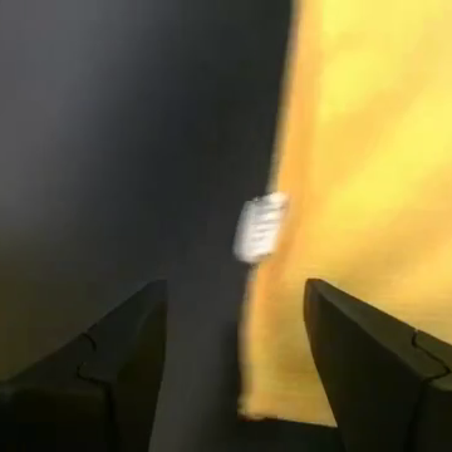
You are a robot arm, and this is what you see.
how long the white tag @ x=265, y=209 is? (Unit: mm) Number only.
24
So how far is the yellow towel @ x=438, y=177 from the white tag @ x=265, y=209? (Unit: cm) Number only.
5.2
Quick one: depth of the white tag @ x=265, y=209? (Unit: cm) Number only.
13.7
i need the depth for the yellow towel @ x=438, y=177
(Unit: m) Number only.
0.119
